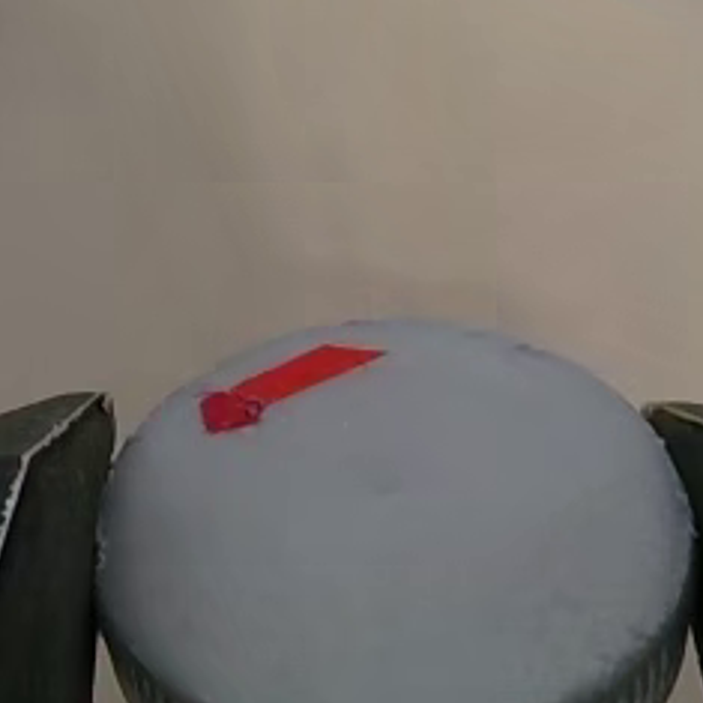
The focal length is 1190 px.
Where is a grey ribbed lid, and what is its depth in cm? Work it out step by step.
Pixel: (396, 587)
Endpoints: (100, 574), (689, 574)
Size in the image = 689 - 100 = 589 px
Real size ≈ 4.3 cm
Depth = focal length × real size / size in the image = 1190 × 4.3 / 589 = 8.7 cm
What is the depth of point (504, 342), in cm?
10.1
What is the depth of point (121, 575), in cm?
8.8
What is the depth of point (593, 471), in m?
0.090
